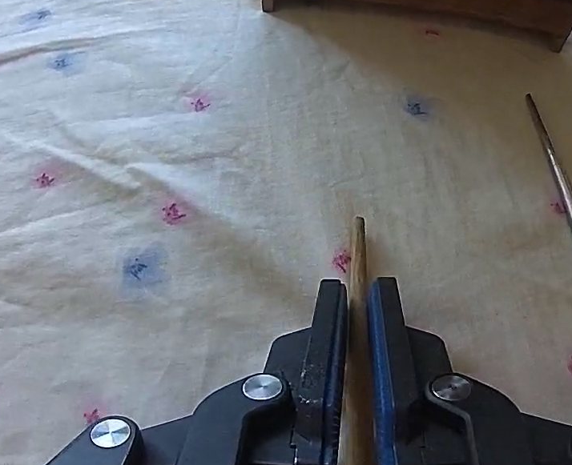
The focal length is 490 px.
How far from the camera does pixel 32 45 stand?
182 millimetres

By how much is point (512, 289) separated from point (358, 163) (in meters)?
0.062

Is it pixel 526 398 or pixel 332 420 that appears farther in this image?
pixel 526 398

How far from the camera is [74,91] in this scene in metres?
0.169

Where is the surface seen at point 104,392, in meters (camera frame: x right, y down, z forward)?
(-0.048, 0.043, 0.119)

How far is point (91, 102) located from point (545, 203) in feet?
0.535

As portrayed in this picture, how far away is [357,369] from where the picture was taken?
0.405 feet

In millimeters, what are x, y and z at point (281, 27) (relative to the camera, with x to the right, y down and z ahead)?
(-3, -82, 188)

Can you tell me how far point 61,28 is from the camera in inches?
7.36

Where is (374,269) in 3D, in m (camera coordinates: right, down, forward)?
(0.025, 0.011, 0.138)

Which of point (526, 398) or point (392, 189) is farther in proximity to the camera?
point (392, 189)

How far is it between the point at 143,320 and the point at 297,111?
86 millimetres

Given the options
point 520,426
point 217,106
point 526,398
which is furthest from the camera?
point 217,106

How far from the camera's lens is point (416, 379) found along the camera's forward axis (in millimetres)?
83

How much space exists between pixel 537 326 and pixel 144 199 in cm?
12.3

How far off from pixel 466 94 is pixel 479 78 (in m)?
0.012

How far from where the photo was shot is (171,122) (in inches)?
6.37

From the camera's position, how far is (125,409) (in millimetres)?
117

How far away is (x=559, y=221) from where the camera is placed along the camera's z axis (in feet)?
0.478

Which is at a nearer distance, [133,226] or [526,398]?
[526,398]

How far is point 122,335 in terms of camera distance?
0.417 ft

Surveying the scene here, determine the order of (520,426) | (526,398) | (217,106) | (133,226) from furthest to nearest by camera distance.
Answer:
(217,106) > (133,226) > (526,398) > (520,426)

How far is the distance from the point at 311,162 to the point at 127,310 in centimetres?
7.2
